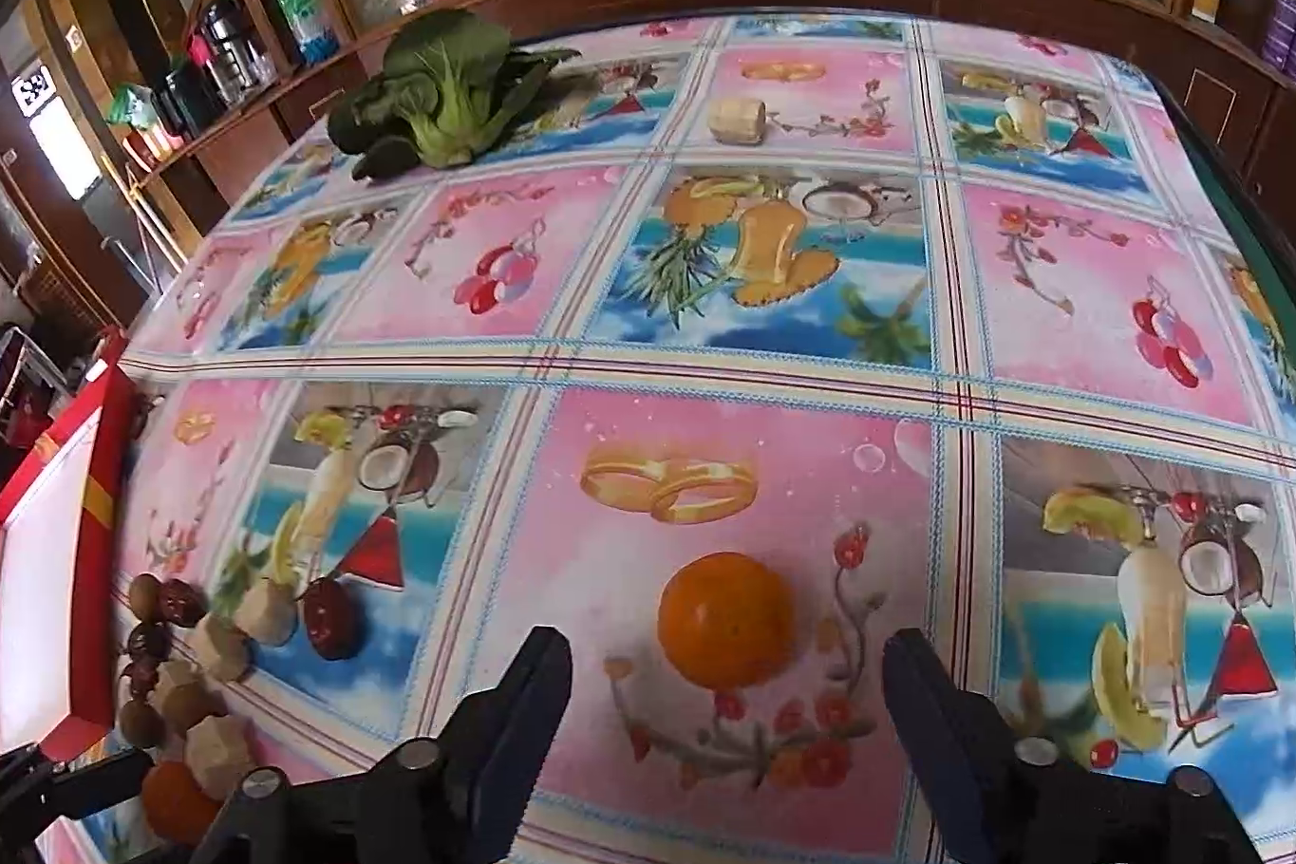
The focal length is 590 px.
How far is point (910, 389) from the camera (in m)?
0.189
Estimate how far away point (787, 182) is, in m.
0.252
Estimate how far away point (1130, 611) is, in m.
0.144
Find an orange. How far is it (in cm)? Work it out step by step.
Position in the image: (749, 630)
Opposite edges: (725, 553), (725, 690)
Apparent size = 690 - 553 = 137 px
Physical size ~ 3.8 cm
Distance = focal length * physical size / apparent size = 590 * 3.8 / 137 = 16.4 cm
